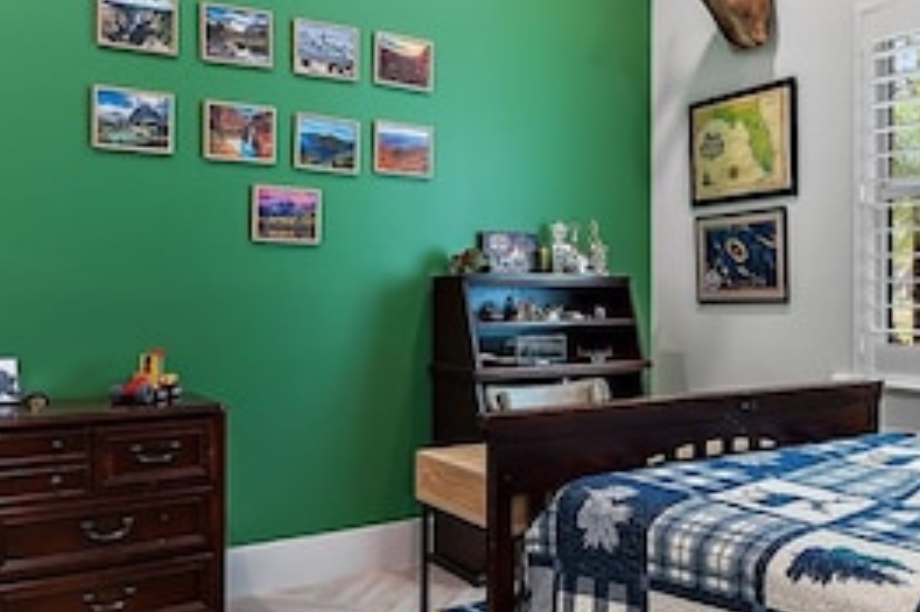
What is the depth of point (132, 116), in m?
3.428
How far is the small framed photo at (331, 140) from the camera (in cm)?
385.2
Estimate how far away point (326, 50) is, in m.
3.842
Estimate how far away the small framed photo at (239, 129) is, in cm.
364.3
